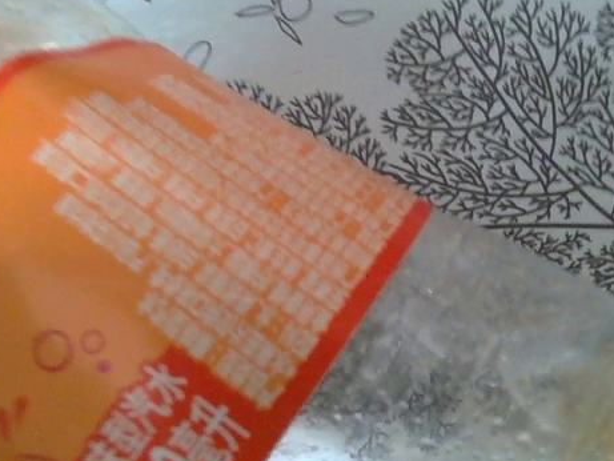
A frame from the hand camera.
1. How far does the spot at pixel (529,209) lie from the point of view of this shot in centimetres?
9
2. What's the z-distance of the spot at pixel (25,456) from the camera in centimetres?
6
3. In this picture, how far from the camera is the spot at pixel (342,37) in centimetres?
9
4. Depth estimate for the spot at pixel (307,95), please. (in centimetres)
9
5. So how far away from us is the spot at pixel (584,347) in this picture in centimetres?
9
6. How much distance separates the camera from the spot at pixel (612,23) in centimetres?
9
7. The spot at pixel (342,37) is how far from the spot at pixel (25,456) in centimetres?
8
